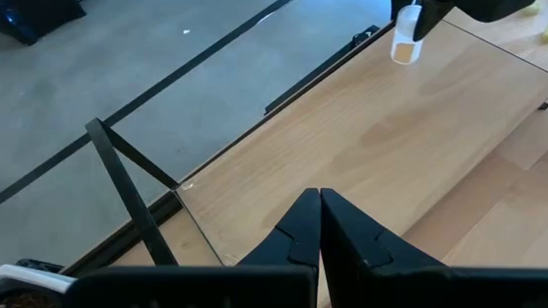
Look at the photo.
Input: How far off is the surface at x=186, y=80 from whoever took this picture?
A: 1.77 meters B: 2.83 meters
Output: A
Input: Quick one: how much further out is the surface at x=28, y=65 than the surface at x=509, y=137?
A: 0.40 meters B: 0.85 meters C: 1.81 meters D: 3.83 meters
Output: C
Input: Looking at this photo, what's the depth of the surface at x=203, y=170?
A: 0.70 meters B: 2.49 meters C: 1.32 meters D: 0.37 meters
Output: D
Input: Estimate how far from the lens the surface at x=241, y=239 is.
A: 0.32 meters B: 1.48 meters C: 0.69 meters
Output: A
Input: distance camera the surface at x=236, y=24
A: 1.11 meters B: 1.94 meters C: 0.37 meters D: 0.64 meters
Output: B
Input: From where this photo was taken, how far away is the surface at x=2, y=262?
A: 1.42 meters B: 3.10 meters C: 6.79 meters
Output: A
